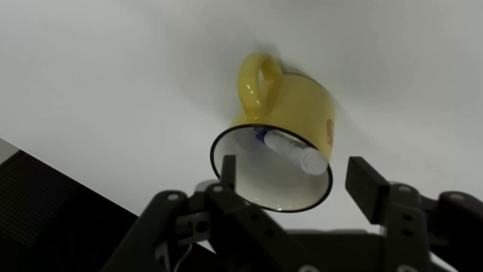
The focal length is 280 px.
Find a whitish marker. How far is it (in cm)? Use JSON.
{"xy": [289, 148], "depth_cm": 19.3}
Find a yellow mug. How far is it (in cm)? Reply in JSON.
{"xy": [301, 102], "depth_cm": 21.1}
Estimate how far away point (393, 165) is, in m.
0.277
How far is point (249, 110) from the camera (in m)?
0.197
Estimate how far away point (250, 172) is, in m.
0.256
